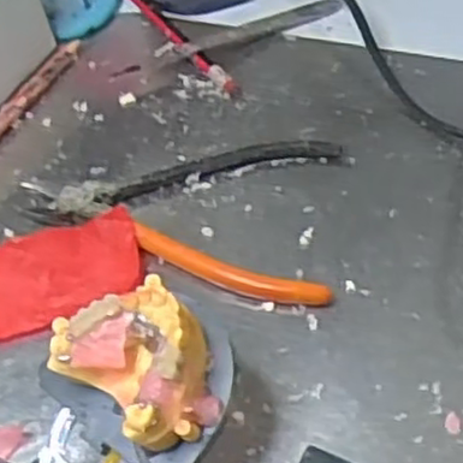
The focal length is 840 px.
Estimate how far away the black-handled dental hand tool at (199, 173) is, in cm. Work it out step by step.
Edge pixels: (25, 207), (344, 153)
Actual span parallel to the image plane ≈ 15.6 cm
Apparent span = √((344 - 25)² + (207 - 153)²) = 324 px
Distance from the camera = focal length × actual span / apparent span = 840 × 15.6 / 324 = 40.4 cm
